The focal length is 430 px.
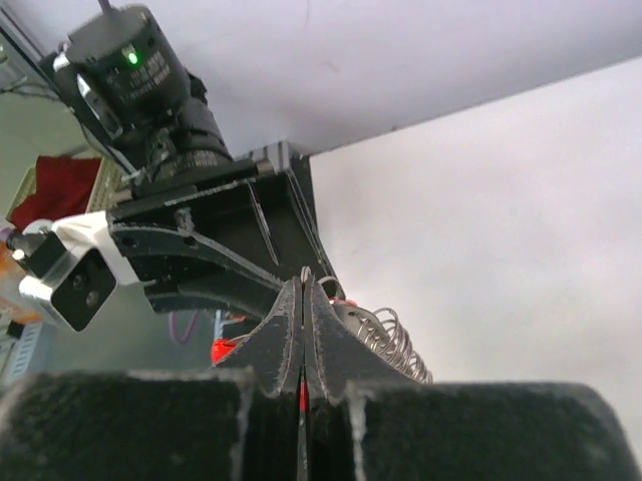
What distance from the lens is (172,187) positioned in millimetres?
230

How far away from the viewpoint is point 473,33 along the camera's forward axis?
0.69 meters

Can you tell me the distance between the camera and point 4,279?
2.045 ft

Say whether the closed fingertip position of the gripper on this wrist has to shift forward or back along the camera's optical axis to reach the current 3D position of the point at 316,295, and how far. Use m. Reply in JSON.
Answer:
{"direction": "back", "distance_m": 0.023}

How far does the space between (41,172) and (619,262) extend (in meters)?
0.98

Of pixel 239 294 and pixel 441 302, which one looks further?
pixel 441 302

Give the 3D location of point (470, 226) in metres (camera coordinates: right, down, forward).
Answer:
(0.203, -0.018, 0.591)

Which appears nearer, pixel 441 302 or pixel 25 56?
pixel 441 302

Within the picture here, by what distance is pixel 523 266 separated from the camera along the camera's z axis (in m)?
0.54

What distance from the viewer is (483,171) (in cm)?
64.1

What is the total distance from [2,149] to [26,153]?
50 millimetres

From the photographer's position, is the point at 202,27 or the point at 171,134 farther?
the point at 202,27

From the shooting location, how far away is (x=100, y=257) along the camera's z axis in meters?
0.25

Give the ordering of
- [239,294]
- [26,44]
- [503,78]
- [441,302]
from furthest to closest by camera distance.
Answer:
[503,78] > [26,44] > [441,302] > [239,294]

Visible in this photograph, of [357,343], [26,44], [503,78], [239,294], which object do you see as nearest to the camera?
[357,343]

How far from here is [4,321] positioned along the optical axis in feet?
2.46

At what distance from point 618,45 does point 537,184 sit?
1.154ft

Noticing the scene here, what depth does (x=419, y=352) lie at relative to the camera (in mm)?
511

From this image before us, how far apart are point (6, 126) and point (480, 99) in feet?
3.04

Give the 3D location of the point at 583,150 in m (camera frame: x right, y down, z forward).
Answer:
(0.366, -0.125, 0.611)

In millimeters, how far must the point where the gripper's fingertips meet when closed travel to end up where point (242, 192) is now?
98

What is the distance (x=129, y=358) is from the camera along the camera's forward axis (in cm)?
62.0

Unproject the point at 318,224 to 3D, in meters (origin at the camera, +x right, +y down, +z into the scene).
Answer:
(-0.004, -0.024, 0.676)

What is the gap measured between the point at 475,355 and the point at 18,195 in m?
0.89

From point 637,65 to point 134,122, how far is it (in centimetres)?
75.9

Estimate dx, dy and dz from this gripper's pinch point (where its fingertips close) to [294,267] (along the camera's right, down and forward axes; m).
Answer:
(-0.007, -0.004, 0.066)

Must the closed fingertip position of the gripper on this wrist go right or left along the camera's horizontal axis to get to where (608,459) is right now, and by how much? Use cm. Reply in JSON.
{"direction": "right", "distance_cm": 2.6}
